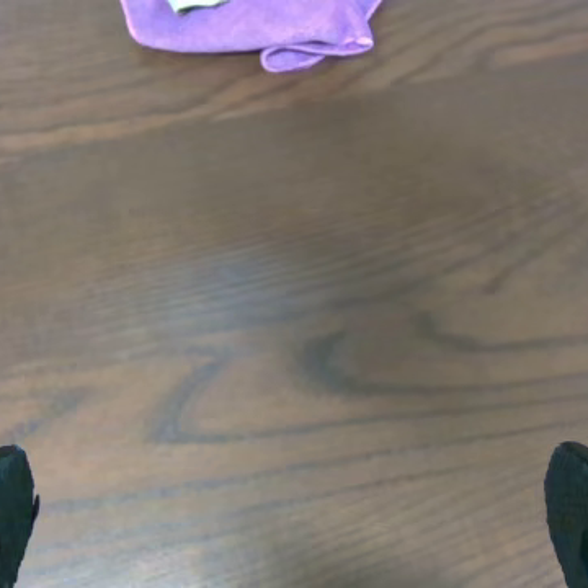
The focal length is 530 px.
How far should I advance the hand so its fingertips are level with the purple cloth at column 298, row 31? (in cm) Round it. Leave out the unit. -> 35
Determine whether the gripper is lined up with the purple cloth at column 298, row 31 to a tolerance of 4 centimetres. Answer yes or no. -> no
